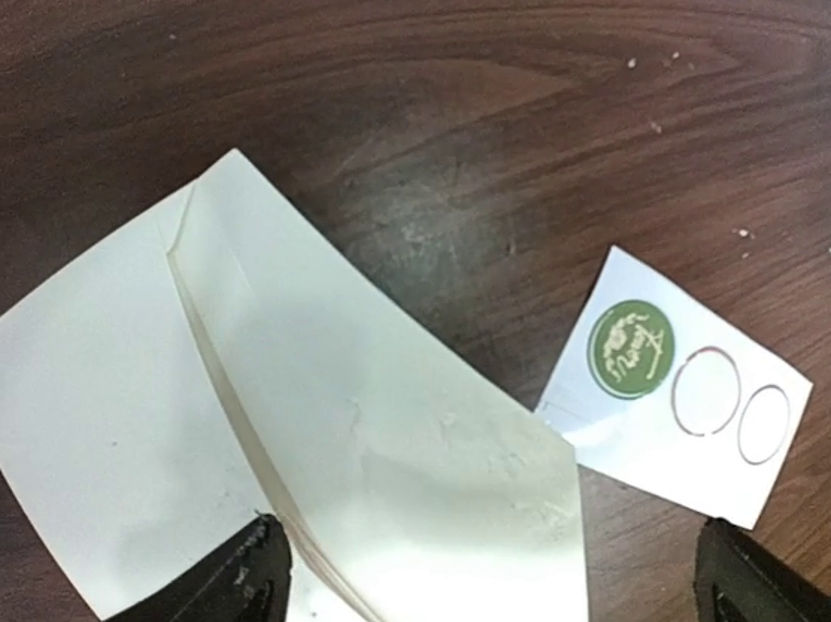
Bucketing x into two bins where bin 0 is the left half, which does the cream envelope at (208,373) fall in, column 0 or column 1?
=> column 0
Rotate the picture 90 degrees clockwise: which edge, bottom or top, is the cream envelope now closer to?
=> top
